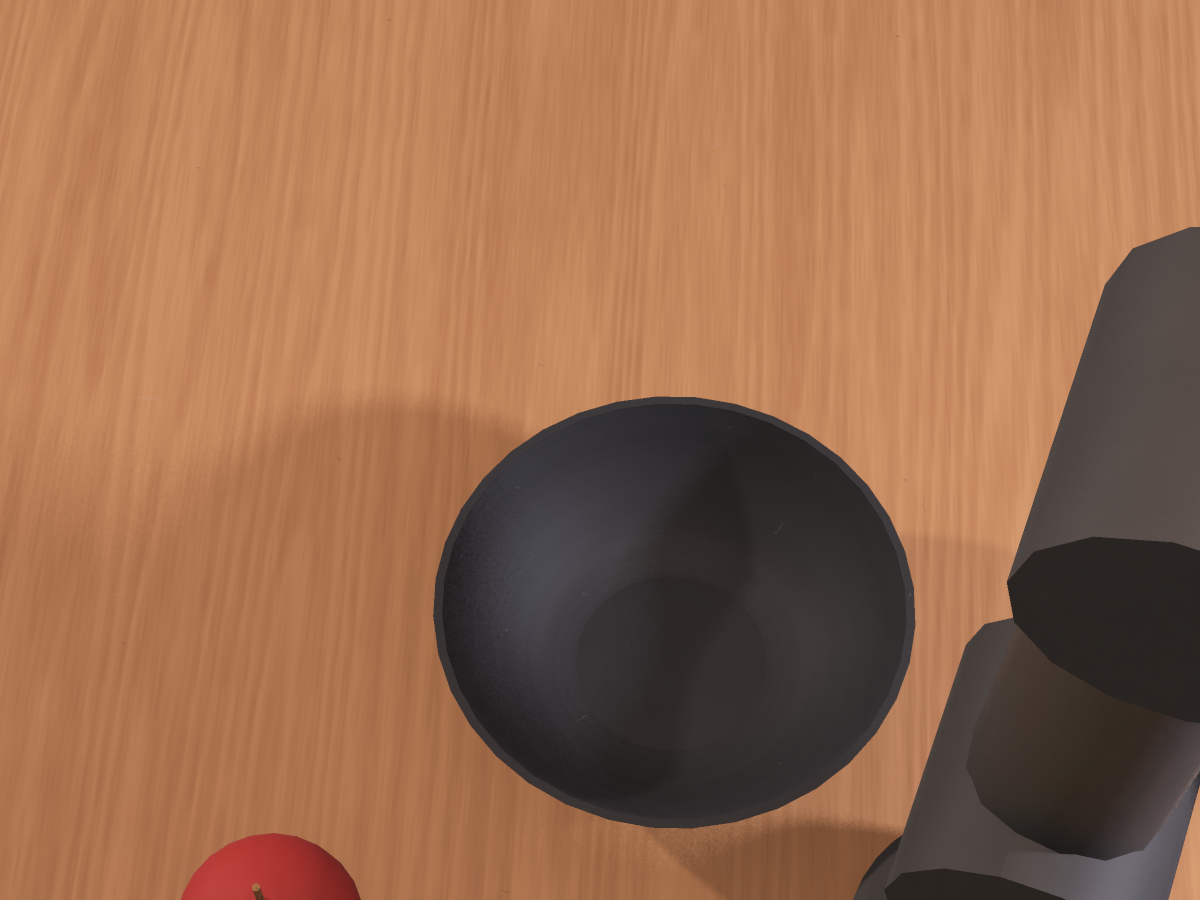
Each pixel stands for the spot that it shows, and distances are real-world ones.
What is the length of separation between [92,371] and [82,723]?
145 mm

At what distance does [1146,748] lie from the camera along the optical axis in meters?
0.587

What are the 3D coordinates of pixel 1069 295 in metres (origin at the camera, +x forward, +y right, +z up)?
(0.962, 0.180, 0.059)

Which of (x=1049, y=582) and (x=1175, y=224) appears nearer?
(x=1049, y=582)

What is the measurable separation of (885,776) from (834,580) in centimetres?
7.0

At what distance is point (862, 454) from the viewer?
0.927 metres

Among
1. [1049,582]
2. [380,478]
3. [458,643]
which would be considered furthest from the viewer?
[380,478]

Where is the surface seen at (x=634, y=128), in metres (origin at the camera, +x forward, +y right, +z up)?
(1.003, 0.014, 0.129)

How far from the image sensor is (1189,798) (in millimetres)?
683

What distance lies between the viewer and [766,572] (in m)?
0.893

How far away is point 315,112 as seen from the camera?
1008mm

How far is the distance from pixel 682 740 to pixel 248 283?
0.254 metres

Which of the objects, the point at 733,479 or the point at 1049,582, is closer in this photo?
the point at 1049,582

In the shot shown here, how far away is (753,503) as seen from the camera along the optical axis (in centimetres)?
89.2

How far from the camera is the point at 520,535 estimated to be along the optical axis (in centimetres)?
88.0

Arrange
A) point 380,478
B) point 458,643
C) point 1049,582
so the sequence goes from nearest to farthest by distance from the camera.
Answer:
point 1049,582, point 458,643, point 380,478

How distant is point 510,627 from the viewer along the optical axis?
34.39 inches

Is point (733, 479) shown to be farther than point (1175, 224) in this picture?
No

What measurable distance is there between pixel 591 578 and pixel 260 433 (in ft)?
0.456

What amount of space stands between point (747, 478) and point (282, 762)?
0.191 metres

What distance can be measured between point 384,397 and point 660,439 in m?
0.116

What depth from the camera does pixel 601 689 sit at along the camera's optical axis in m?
0.875

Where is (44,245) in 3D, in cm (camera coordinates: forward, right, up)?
(97.6, -21.7, 8.0)
